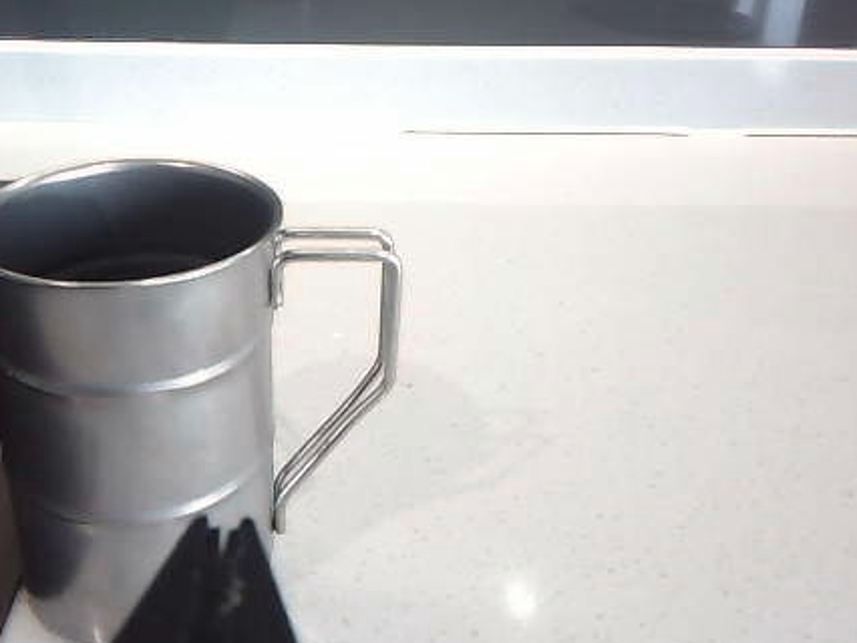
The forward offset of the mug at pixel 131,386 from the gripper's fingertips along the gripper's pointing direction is 0.08 m.
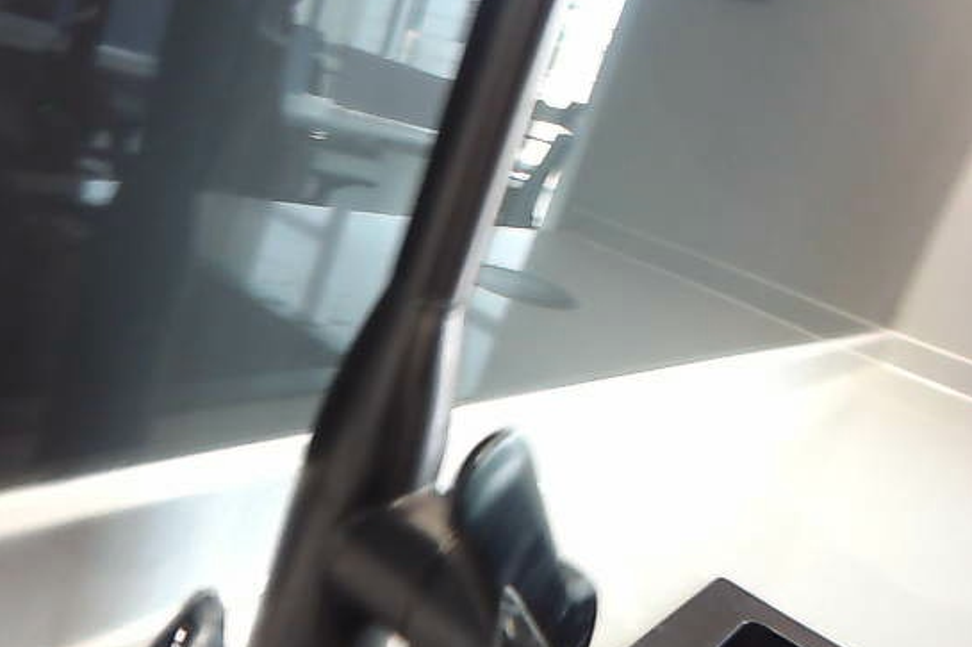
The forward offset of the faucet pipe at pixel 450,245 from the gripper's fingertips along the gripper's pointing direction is 0.14 m.
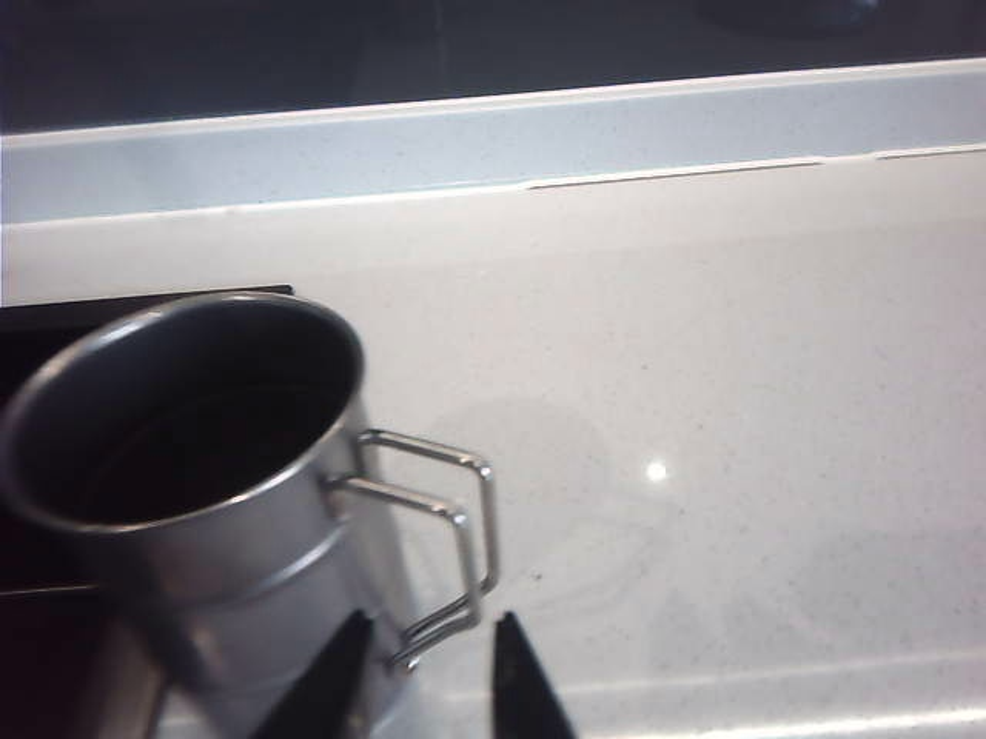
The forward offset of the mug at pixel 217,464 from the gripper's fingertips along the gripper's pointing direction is 0.09 m.
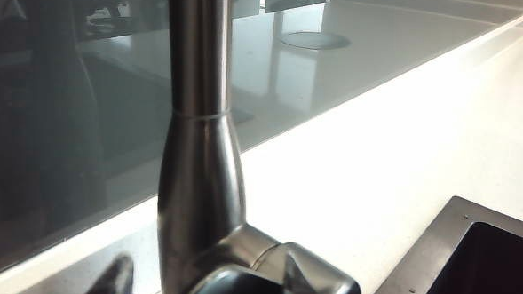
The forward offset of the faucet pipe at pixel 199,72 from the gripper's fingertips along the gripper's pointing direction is 0.08 m.
